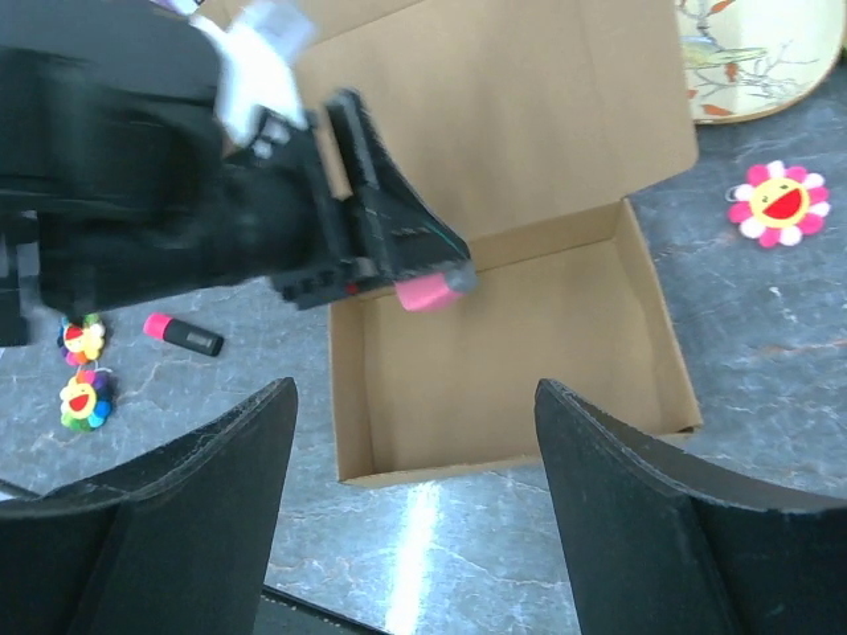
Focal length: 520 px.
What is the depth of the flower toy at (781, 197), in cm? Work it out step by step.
Physical span ≈ 6.6 cm
Opposite edges: (768, 248), (790, 166)
Apparent span = √((790 - 768)² + (248 - 166)²) = 85 px
Depth = focal length · physical span / apparent span = 520 · 6.6 / 85 = 40.4 cm
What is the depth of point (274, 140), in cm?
25.4
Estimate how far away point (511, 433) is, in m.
0.427
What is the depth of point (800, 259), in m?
0.398
